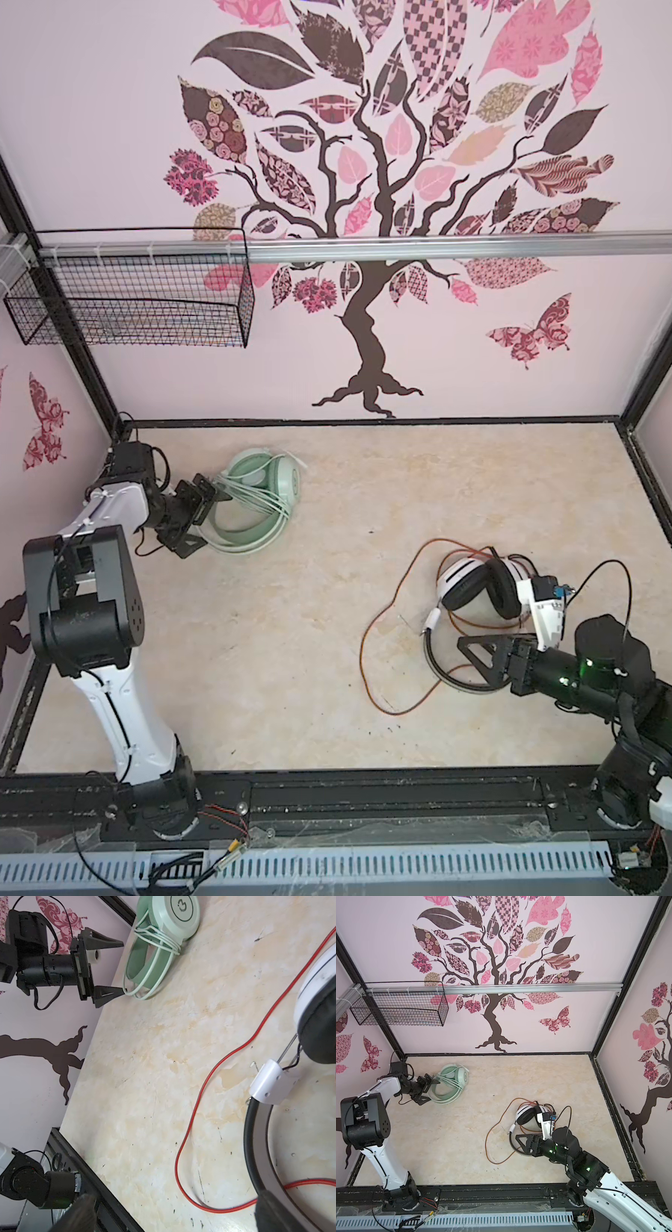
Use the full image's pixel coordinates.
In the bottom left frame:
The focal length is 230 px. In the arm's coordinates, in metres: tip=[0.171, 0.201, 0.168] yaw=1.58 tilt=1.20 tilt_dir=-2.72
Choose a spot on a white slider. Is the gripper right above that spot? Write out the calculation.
White slider: at (269, 1084)
Going straight down, the gripper lands at: (310, 1213)
Offset right in the image ≈ 0.014 m (as if seen from straight overhead; perspective puts the point's pixel left of the landing spot)
Offset up in the image ≈ 0.084 m
Image right, in the arm's axes = (cos(yaw), sin(yaw)) = (cos(1.58), sin(1.58)) = (-0.009, 1.000)
Image up, in the arm's axes = (-sin(yaw), cos(yaw)) = (-1.000, -0.009)
Move = offset right × image right + offset up × image up = 0.014 × (-0.009, 1.000) + 0.084 × (-1.000, -0.009) = (-0.084, 0.013) m
New position = tip + move = (0.171, 0.201) + (-0.084, 0.013) = (0.087, 0.214) m
Distance to move = √((-0.084)² + 0.013²) = 0.085 m
Lined up (within 0.02 m)? 0.085 ≥ 0.02, so no
